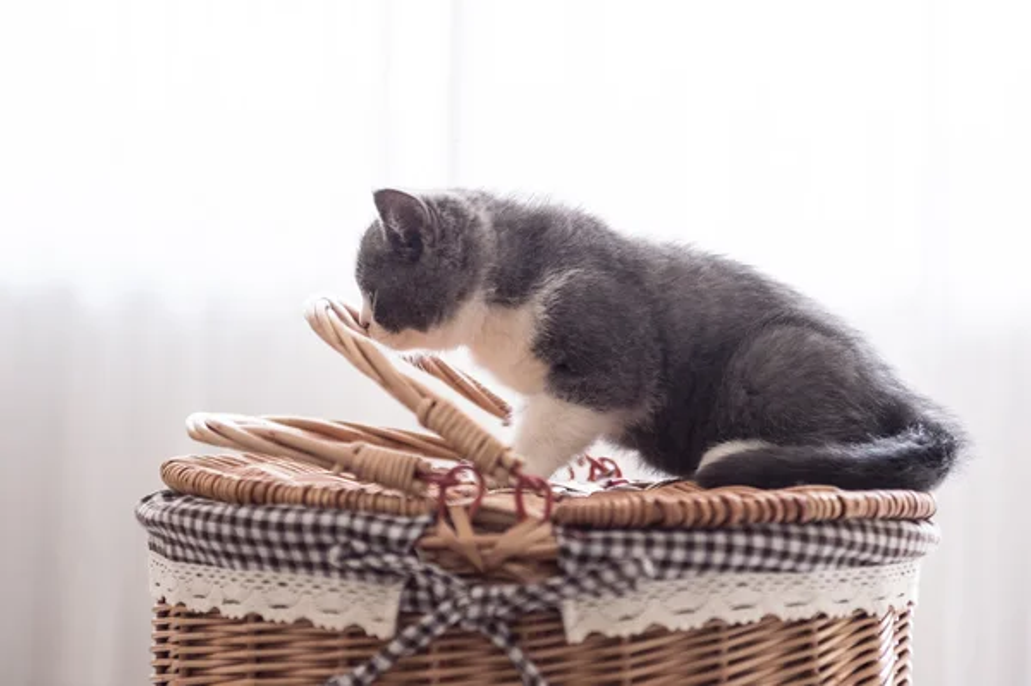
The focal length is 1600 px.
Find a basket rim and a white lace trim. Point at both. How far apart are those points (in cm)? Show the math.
Basket rim: at (567, 509), depth ≈ 64.0 cm
White lace trim: at (578, 614), depth ≈ 63.9 cm
Difference in the image plane ≈ 4.2 cm
Depth difference = 64.0 - 63.9 = 0.1 cm
Distance = √(difference in the image plane² + depth difference²) = √(4.2² + 0.1²) = 4.2 cm
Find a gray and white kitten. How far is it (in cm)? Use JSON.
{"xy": [645, 349], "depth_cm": 83.9}
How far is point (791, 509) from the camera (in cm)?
65.6
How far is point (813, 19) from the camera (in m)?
1.154
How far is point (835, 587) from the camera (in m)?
0.685
